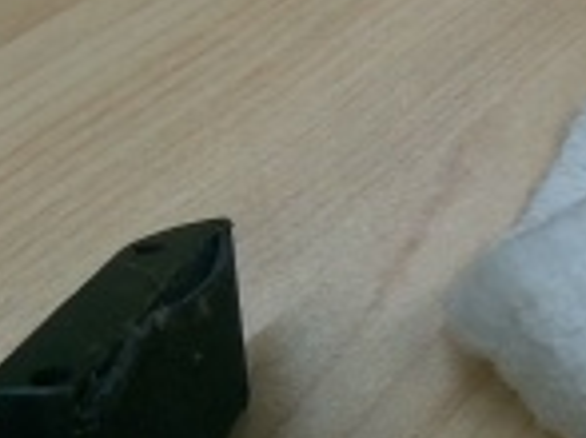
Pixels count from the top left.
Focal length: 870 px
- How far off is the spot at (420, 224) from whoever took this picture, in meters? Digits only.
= 0.11
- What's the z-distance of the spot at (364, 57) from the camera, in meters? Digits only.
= 0.13
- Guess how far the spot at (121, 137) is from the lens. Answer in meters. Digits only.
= 0.13
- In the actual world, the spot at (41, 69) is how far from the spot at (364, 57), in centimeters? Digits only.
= 4
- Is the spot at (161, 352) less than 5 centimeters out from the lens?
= no
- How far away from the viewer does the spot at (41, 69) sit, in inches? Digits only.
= 5
